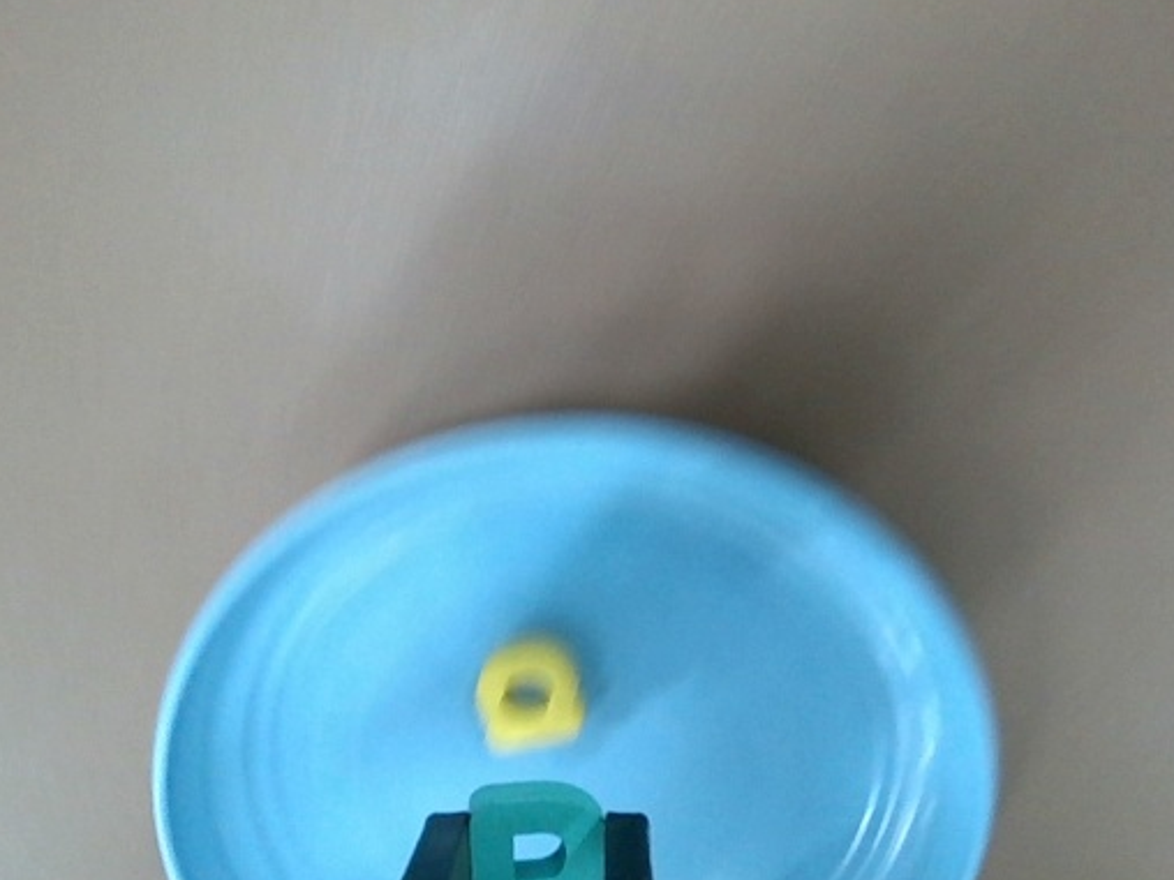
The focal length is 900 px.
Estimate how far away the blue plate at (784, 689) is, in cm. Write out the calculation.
True span ≈ 18.5 cm
Edge pixels: (168, 686), (988, 698)
Apparent span = sqrt((988 - 168)^2 + (698 - 686)^2) = 820 px
Depth = focal length * true span / apparent span = 900 * 18.5 / 820 = 20.3 cm
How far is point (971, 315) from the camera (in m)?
0.200
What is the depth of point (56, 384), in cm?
20.0
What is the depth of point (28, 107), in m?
0.181
